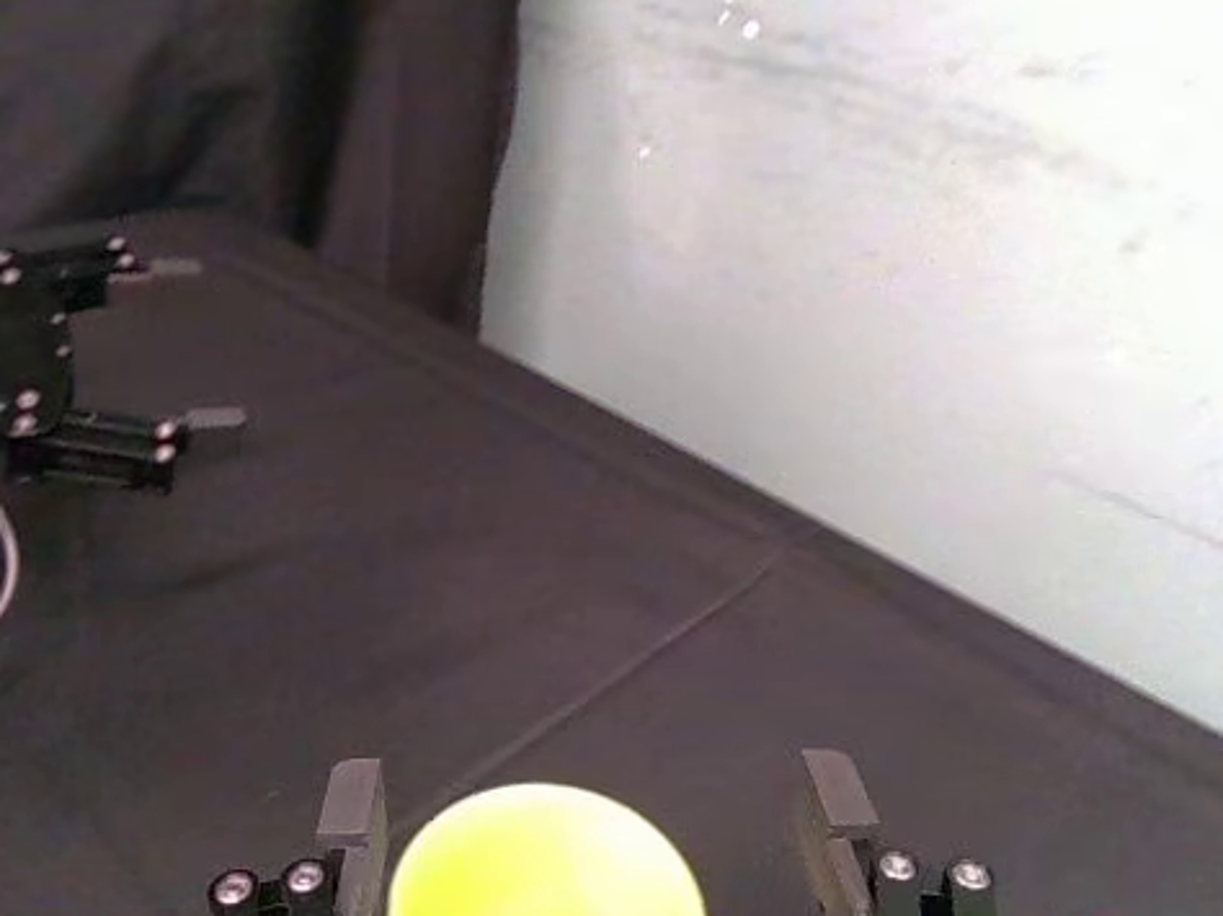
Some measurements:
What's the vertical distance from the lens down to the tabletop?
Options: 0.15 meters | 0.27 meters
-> 0.27 meters
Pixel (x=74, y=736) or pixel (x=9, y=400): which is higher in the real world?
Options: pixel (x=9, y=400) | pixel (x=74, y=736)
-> pixel (x=9, y=400)
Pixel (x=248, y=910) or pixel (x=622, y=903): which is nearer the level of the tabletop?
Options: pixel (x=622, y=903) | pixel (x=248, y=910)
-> pixel (x=622, y=903)
